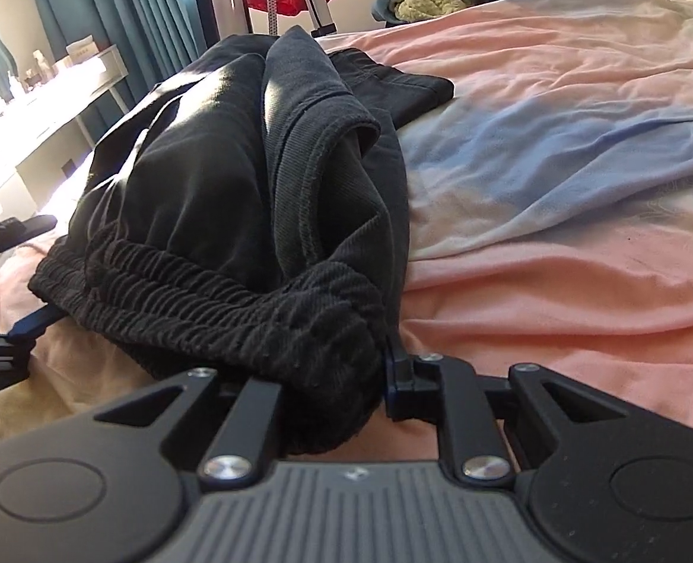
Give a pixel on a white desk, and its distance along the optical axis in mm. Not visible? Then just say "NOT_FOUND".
[54, 105], 1223 mm
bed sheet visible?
Yes.
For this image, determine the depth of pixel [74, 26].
It's 1502 mm away.
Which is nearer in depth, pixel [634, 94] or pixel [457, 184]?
Pixel [457, 184] is closest.
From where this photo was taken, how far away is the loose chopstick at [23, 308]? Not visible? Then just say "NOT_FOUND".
NOT_FOUND
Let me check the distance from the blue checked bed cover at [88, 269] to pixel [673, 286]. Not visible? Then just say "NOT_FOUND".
NOT_FOUND
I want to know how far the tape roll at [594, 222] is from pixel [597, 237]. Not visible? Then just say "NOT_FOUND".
NOT_FOUND
